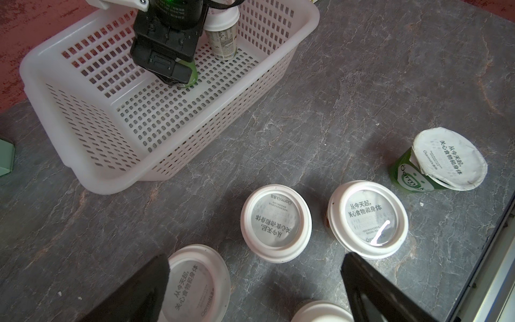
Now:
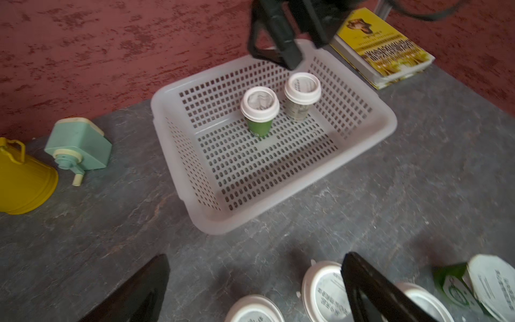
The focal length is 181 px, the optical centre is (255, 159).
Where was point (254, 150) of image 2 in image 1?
[183, 103]
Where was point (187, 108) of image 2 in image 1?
[84, 72]
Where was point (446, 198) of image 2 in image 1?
[394, 95]
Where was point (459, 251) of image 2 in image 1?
[411, 142]
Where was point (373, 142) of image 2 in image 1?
[295, 43]
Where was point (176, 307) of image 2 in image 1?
hidden
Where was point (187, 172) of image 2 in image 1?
[81, 137]
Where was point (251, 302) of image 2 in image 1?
[180, 253]
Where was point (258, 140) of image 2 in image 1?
[186, 91]
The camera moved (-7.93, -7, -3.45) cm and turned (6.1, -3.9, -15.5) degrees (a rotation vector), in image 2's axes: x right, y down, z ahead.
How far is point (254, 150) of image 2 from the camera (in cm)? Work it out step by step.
In image 1: (183, 103)
Lens distortion: small
Without the rotation = (183, 103) rotated by (-6.1, 3.9, 15.5) degrees = (213, 110)
Disparity in x = 213 − 254 = -41 px
Pixels from centre = 213 − 255 = -42 px
Depth = (focal length × move right − pixels from centre × move ahead) / disparity = (181 × (-7.93) − (-42) × (-3.45)) / (-41) = (-1435.33 − 144.9) / (-41) = -1580.23 / (-41) = 38.5 cm
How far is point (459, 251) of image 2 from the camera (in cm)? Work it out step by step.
In image 1: (411, 142)
Lens distortion: small, but non-square pixels can throw off triangulation
Depth by eye ≈ 29.8 cm
